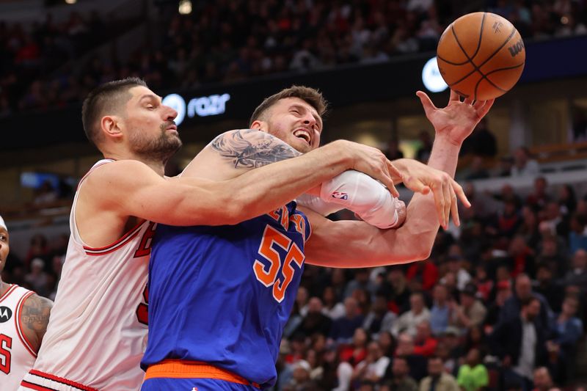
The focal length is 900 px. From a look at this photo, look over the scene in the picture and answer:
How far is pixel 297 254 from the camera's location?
13.3 ft

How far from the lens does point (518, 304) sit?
469 inches

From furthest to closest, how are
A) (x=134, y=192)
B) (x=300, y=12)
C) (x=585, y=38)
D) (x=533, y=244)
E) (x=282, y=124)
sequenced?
(x=300, y=12) > (x=585, y=38) > (x=533, y=244) > (x=282, y=124) > (x=134, y=192)

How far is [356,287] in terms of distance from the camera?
14805 mm

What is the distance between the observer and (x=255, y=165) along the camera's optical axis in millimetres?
3902

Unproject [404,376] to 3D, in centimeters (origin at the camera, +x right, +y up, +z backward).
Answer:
(146, -239, -1189)

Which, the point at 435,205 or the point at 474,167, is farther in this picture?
the point at 474,167

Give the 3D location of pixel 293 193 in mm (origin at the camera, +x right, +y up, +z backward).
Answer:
(-2, 9, -3719)

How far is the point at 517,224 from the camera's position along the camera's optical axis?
14.7 m

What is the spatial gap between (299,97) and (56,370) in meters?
1.79

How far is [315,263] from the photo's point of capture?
4.75 metres

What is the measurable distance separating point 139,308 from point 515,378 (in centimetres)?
801

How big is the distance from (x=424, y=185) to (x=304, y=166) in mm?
553

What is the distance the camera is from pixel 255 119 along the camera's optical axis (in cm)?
469

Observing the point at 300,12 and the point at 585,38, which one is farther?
the point at 300,12

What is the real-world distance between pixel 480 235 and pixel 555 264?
6.43 feet

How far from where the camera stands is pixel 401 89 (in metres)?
19.3

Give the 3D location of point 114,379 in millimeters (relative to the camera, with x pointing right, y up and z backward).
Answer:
(-801, -823, -4031)

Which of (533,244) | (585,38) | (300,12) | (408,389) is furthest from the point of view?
(300,12)

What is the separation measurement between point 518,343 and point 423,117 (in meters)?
11.7

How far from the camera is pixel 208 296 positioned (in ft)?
12.0

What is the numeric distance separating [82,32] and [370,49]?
10.9m

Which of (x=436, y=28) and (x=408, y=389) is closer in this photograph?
(x=408, y=389)
